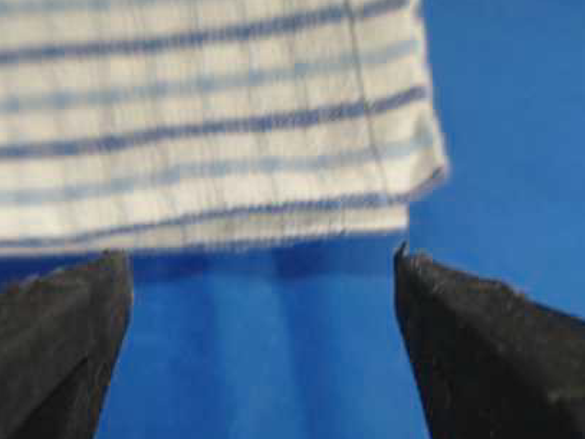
The estimated depth of the towel near (101, 75) from the camera is 23.6 cm.
Comparing how far the spot at pixel (424, 340) and the spot at pixel (554, 160) are from the camera, the nearer is the spot at pixel (424, 340).
Looking at the spot at pixel (449, 364) and the spot at pixel (173, 367), what sits nearer the lens is the spot at pixel (449, 364).
The depth of the spot at pixel (111, 364) is 15.1 cm.
Looking through the camera, the spot at pixel (25, 131) is about 23.1 cm away.
The spot at pixel (315, 112) has a depth from the camera of 24.1 cm.
